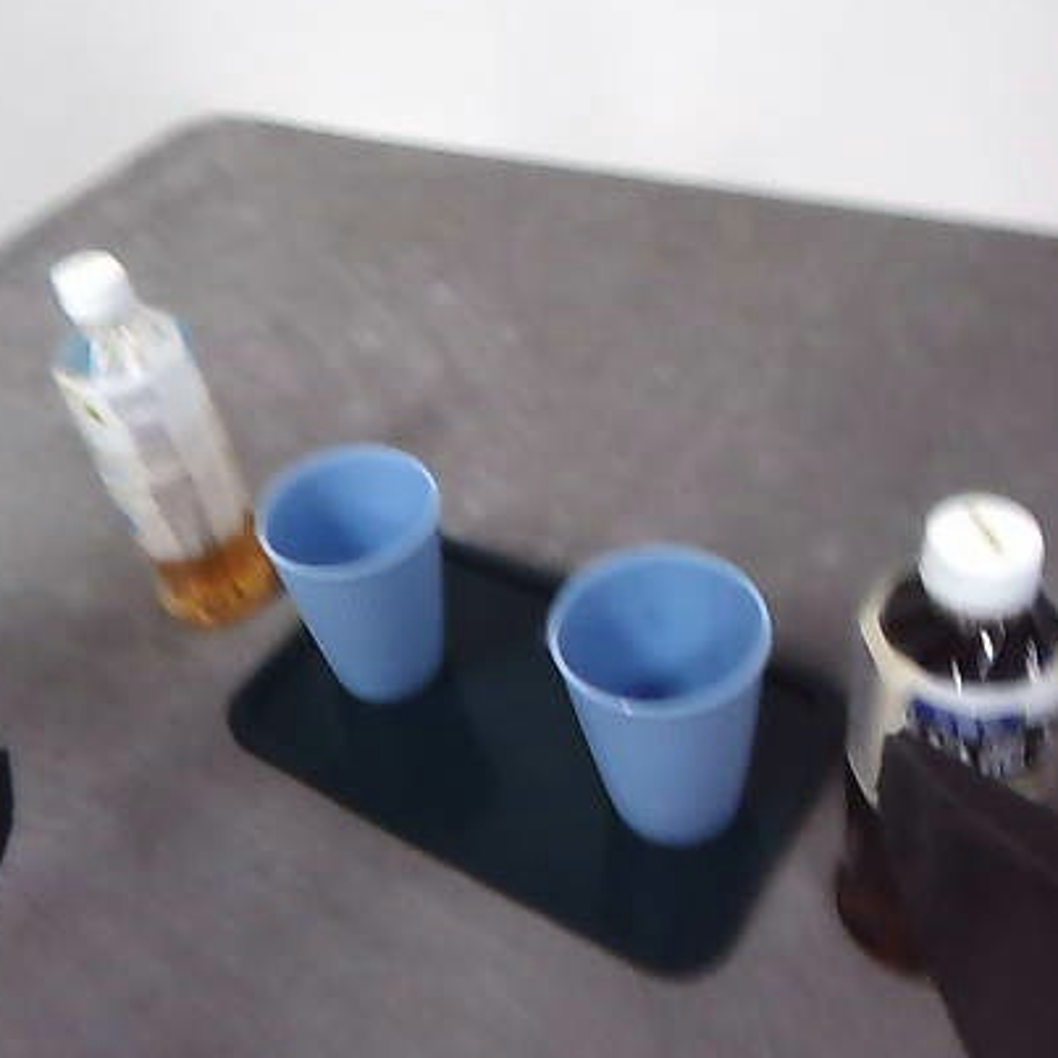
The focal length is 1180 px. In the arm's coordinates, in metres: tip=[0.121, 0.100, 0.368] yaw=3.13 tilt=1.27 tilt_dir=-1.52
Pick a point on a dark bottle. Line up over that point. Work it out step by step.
Dark bottle: pixel (954, 702)
Going straight down, the gripper lands: below the image
Error right in the image ≈ 0.110 m
Error up in the image ≈ 0.150 m
Image right, in the arm's axes = (cos(yaw), sin(yaw)) = (cos(3.13), sin(3.13)) = (-1.000, 0.012)
Image up, in the arm's axes = (-sin(yaw), cos(yaw)) = (-0.012, -1.000)
Move = error right × image right + error up × image up = 0.110 × (-1.000, 0.012) + 0.150 × (-0.012, -1.000) = (-0.112, -0.149) m
Target = tip + move = (0.121, 0.100) + (-0.112, -0.149) = (0.009, -0.049) m
Distance to move = √((-0.112)² + (-0.149)²) = 0.186 m
Lined up before the move (within 0.02 m)? 0.186 ≥ 0.02, so no
